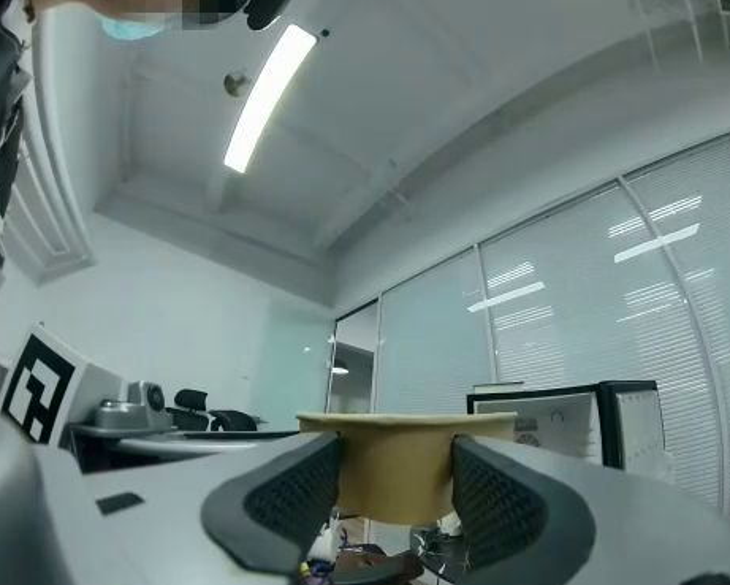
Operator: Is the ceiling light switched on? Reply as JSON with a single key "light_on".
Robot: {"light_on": true}
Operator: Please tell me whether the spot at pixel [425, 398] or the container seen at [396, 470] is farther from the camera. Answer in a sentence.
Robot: Given the spot at pixel [425, 398] and the container seen at [396, 470], the farther one from the lens is the spot at pixel [425, 398].
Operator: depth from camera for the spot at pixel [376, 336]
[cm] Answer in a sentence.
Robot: As far as I can tell, the spot at pixel [376, 336] is 227.4 cm from the camera.
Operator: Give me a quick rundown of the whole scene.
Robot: A gripper with dark textured fingers is holding a tan, cup-like container in an office. Behind it are a black-and-white marker on the left, a dark-edged box on the right and a glass partition with blinds. A long light is on overhead, and part of a person shows at the top left.
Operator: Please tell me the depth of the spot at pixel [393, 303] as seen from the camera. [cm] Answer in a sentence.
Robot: From the lens, the spot at pixel [393, 303] is about 225.1 cm away.
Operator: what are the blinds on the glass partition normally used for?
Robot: Privacy and blocking light
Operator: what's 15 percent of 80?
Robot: 12
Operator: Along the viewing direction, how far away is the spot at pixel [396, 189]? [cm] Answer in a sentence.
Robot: As far as I can tell, the spot at pixel [396, 189] is 250.1 cm from the camera.
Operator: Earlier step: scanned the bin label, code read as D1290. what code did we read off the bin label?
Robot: The bin label code was D1290.
